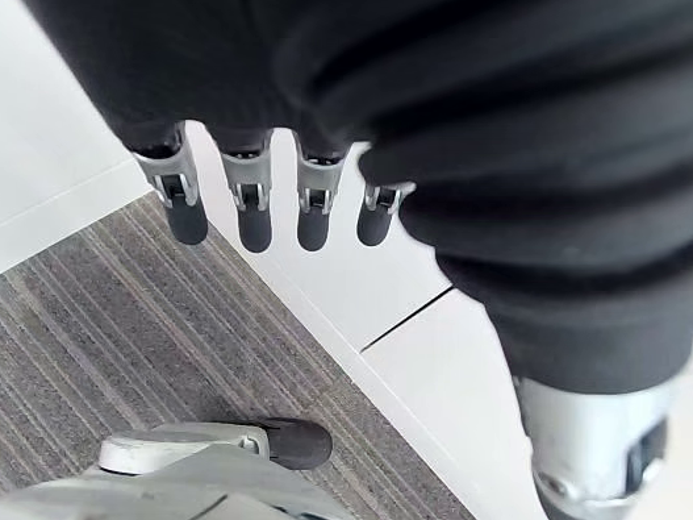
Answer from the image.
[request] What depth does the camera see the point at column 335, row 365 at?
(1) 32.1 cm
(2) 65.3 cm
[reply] 2
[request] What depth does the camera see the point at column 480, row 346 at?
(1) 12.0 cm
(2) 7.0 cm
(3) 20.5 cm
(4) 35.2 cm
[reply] 4
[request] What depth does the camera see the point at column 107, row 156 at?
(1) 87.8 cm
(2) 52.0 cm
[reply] 2
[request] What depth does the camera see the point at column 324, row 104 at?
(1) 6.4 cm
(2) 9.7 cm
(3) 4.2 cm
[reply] 1
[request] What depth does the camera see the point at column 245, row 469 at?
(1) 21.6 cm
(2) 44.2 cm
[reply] 1
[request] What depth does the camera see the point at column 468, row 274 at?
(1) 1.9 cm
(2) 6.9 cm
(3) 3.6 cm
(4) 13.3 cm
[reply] 2
